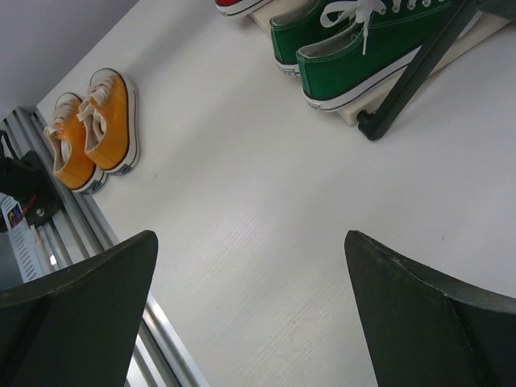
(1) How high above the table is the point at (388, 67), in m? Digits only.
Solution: 0.053
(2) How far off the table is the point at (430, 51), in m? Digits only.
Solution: 0.088
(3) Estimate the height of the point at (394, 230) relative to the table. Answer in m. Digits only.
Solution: 0.000
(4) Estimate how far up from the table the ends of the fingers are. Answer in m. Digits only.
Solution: 0.211
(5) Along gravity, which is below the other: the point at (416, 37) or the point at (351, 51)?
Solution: point at (416, 37)
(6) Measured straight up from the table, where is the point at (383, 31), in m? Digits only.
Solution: 0.086
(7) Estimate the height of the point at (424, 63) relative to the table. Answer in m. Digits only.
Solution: 0.078
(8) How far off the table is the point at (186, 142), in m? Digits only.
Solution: 0.000
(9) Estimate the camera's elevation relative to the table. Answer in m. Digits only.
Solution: 0.343
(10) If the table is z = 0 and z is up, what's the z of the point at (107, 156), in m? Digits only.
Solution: 0.046
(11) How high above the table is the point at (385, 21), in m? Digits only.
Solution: 0.090
